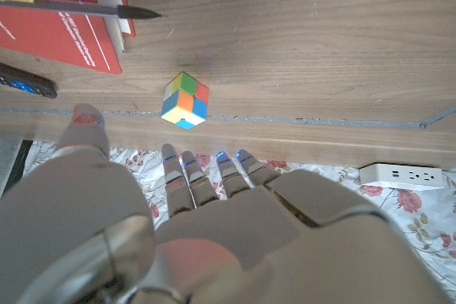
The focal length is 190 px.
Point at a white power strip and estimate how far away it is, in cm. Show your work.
Position in the image: (396, 176)
Opposite edges: (401, 188), (402, 165)
Size in pixels = sqrt((402 - 401)^2 + (188 - 165)^2) = 23 px
Physical size ≈ 5.6 cm
Depth = focal length * physical size / size in pixels = 190 * 5.6 / 23 = 46.3 cm
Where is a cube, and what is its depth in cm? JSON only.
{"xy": [184, 112], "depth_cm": 25.7}
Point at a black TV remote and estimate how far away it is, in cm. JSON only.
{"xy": [24, 78], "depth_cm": 30.0}
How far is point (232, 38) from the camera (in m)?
0.20
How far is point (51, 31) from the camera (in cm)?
17.2
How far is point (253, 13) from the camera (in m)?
0.17
